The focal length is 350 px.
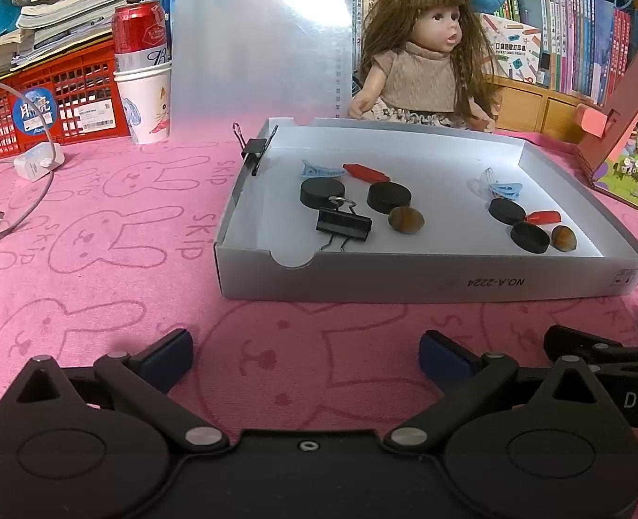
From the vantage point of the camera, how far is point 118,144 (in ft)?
1.292

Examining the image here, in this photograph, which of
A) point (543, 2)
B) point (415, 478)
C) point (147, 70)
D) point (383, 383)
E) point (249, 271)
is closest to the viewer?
point (415, 478)

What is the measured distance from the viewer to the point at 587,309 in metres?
0.184

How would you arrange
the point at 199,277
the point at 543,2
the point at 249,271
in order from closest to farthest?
the point at 249,271, the point at 199,277, the point at 543,2

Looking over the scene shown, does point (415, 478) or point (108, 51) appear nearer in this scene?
point (415, 478)

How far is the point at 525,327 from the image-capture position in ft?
0.568

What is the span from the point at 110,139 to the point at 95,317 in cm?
36.1

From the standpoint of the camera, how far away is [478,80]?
1.204 ft

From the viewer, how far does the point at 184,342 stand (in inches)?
5.42

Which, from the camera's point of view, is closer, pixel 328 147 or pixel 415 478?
pixel 415 478

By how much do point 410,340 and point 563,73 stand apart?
580mm

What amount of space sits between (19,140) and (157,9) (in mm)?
346

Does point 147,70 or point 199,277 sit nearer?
point 199,277

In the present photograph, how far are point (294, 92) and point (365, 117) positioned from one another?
0.089m

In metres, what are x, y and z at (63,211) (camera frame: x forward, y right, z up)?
(0.254, -0.231, 0.042)

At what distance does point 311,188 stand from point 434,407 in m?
0.210

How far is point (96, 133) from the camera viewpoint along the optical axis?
419mm

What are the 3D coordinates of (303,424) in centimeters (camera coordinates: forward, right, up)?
(13.2, -0.6, -6.7)

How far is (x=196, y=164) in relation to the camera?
32.8 centimetres

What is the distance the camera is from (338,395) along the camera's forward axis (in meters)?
0.143

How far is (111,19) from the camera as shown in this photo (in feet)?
1.011

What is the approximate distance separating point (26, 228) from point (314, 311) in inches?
10.65

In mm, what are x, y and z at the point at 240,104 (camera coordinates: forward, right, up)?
(386, -94, 187)
